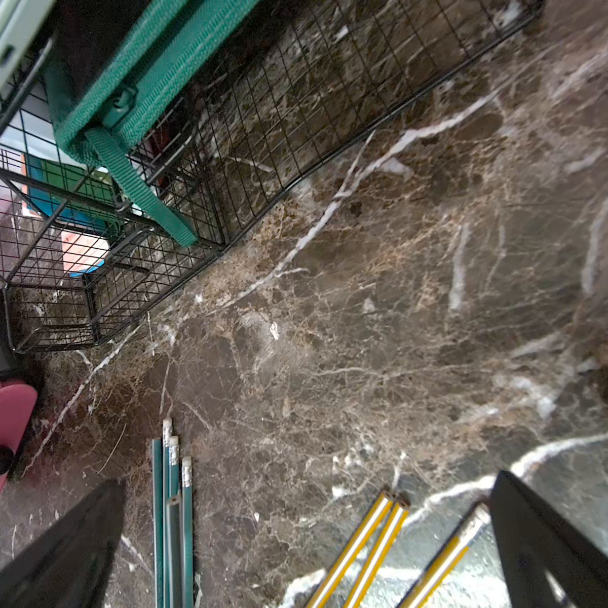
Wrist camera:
the rack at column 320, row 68 camera distance (inches):
8.9
the rack left or right of hand:
right
